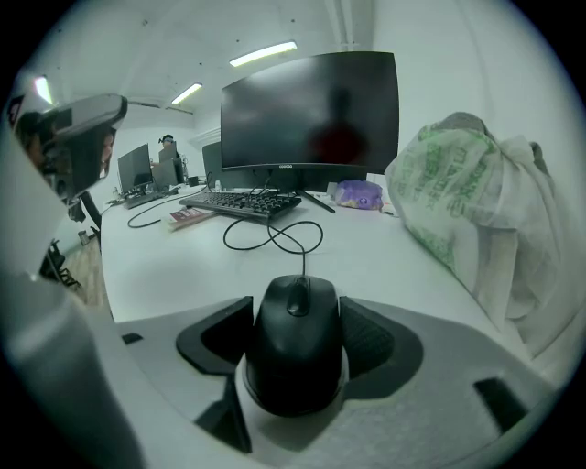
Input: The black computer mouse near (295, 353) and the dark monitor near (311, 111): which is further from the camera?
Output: the dark monitor
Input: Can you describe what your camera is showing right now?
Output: A white desk in an office-like room holds a computer mouse, a keyboard, a dark monitor, a purple package and a whitish plastic bag with green print.
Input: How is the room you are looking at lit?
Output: It is brightly lit by long ceiling lights.
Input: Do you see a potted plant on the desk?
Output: No, there isn't one.
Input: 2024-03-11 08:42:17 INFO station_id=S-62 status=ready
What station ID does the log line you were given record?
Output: The station ID is S-62.
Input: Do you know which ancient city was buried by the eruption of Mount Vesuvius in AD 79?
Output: Pompeii
